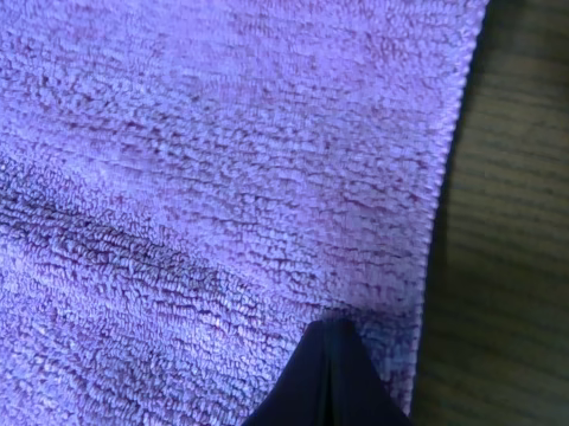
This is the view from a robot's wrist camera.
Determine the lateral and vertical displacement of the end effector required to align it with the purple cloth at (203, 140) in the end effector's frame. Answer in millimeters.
34 mm to the left and 46 mm up, then it's aligned.
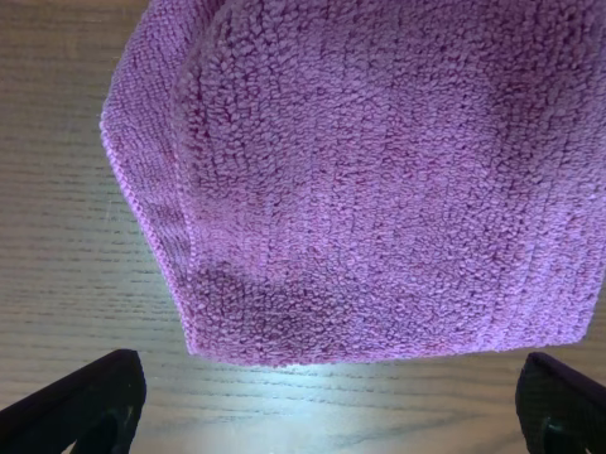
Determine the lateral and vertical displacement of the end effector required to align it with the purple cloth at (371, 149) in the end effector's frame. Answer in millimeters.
14 mm to the right and 39 mm up, then it's aligned.
